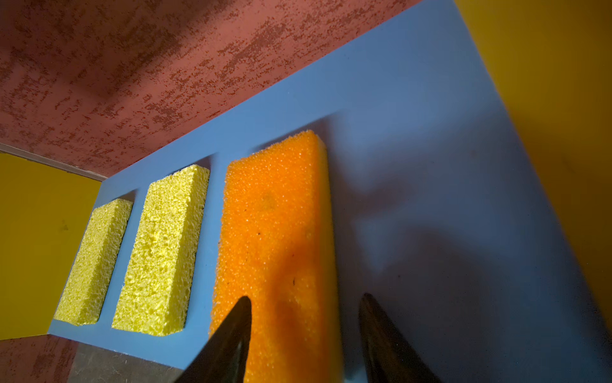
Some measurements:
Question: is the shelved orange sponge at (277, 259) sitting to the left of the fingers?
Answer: yes

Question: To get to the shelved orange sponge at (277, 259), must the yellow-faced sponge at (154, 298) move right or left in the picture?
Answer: right

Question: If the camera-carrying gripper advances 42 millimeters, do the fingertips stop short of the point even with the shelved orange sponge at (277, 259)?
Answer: no

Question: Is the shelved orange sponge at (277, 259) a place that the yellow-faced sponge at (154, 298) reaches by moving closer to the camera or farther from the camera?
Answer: closer

